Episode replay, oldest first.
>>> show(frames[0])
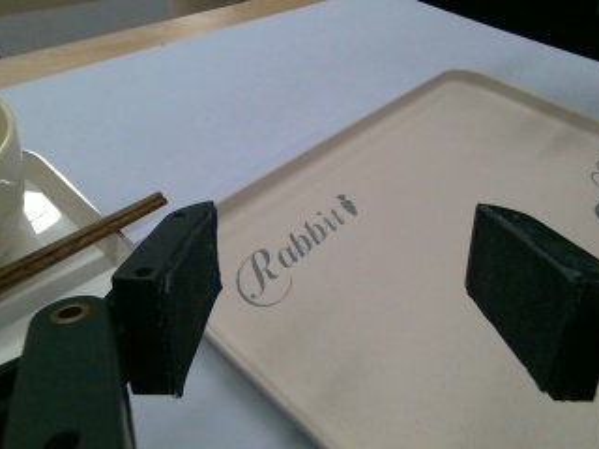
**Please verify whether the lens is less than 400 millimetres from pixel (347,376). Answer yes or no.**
yes

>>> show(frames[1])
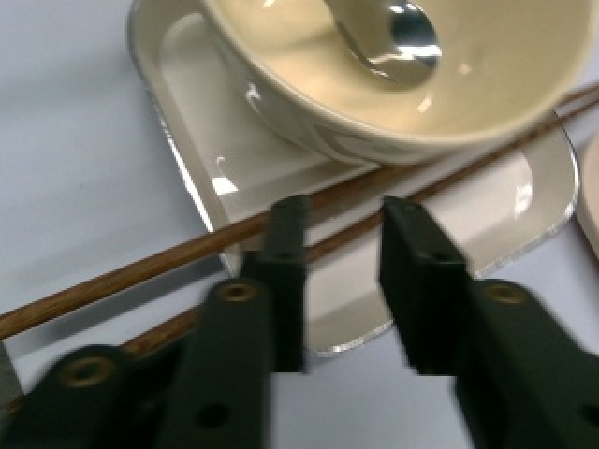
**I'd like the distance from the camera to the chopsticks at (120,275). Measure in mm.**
136

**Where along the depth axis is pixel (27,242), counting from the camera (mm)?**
142

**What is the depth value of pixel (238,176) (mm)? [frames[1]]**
157

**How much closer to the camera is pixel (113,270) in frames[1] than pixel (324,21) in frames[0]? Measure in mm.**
359

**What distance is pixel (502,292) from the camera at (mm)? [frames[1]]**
73

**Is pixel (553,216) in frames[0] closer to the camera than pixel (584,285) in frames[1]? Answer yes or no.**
no

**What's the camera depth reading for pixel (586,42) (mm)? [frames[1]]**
114

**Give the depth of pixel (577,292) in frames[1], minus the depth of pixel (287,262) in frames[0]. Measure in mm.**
-43

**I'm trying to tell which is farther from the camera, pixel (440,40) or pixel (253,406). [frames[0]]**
pixel (440,40)

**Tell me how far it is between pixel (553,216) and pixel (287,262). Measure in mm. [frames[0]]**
195

